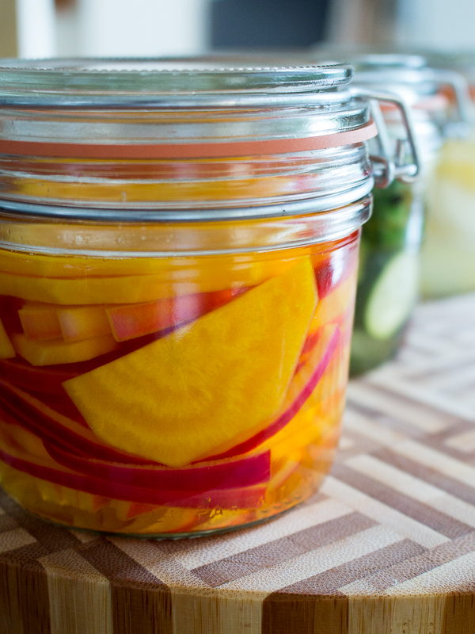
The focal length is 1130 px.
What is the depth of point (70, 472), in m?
0.274
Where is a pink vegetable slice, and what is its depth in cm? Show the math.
Location: (175, 476)
Edges: (51, 457), (268, 476)
Size in the image = √((268 - 51)² + (476 - 457)²) = 218 px
Physical size ≈ 5.3 cm
Depth = focal length · physical size / size in the image = 1130 · 5.3 / 218 = 27.5 cm
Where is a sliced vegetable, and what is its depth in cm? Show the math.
Location: (203, 376)
Edges: (99, 436), (315, 303)
Size in the image = √((315 - 99)² + (436 - 303)²) = 254 px
Physical size ≈ 6.0 cm
Depth = focal length · physical size / size in the image = 1130 · 6.0 / 254 = 26.7 cm
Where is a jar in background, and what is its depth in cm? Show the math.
Location: (398, 203)
Edges: (377, 364), (417, 55)
Size in the image = √((417 - 377)² + (364 - 55)²) = 312 px
Physical size ≈ 10.2 cm
Depth = focal length · physical size / size in the image = 1130 · 10.2 / 312 = 36.9 cm
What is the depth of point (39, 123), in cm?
25.9
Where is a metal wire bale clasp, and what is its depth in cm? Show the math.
Location: (386, 148)
Edges: (378, 91), (404, 182)
Size in the image = √((404 - 378)² + (182 - 91)²) = 95 px
Physical size ≈ 2.6 cm
Depth = focal length · physical size / size in the image = 1130 · 2.6 / 95 = 30.9 cm
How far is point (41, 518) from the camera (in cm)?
28.9
